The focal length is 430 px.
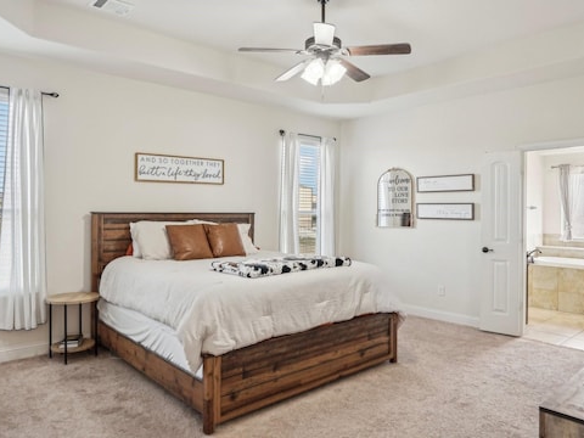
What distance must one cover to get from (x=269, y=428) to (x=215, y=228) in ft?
7.03

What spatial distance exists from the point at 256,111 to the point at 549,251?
4.80m

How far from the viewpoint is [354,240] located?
20.2ft

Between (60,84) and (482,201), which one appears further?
(482,201)

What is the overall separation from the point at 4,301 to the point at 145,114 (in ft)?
7.02

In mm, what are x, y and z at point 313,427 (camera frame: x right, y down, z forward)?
(126, 1242, 2547)

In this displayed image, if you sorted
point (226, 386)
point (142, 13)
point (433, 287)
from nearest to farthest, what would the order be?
point (226, 386) < point (142, 13) < point (433, 287)

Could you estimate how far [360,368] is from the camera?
3.36 metres

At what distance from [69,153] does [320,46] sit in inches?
97.3

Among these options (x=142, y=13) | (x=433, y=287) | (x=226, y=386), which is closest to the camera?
(x=226, y=386)

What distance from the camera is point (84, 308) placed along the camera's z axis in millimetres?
3974

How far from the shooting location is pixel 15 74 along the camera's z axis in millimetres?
3607

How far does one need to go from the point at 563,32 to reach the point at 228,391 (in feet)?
13.1

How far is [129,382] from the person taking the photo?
3163 millimetres

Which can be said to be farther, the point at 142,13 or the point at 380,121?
the point at 380,121

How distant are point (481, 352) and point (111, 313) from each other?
3.33m

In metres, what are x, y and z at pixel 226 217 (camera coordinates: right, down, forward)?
(-0.75, -0.02, 4.91)

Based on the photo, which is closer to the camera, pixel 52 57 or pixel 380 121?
pixel 52 57

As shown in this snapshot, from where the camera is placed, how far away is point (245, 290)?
2.66 meters

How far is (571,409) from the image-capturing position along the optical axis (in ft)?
4.29

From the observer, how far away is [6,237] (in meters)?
3.52

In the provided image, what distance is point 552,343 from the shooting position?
4287mm

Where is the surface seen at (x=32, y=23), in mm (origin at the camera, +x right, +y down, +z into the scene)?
(-1981, -1489, 3205)
